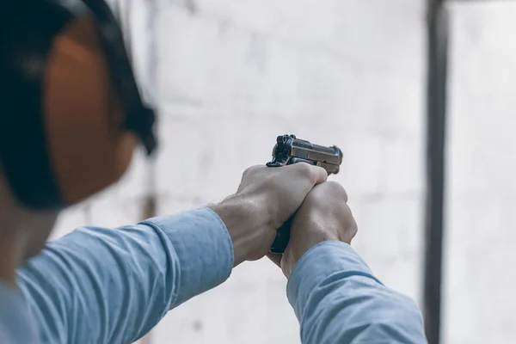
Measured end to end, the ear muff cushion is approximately 11.0 cm.
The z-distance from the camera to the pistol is 89.6 cm.
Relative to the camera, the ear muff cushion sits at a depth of 54.9 cm.
